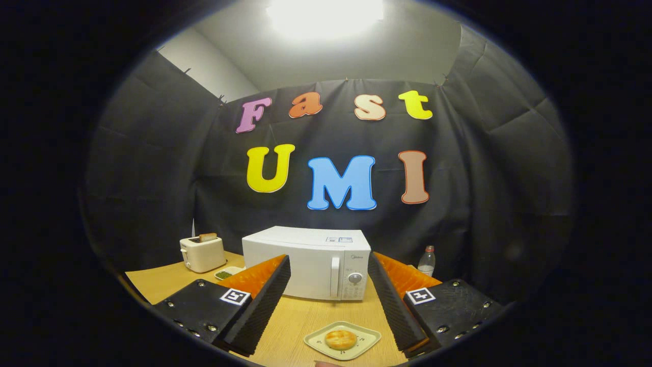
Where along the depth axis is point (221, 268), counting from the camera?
58.5 centimetres.
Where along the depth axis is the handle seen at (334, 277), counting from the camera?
39.9 centimetres.
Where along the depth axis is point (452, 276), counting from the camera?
58.7 centimetres.
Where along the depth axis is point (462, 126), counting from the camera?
68.3 centimetres.
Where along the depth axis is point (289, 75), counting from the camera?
176.2 centimetres.
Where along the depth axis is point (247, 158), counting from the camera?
91.4 centimetres.
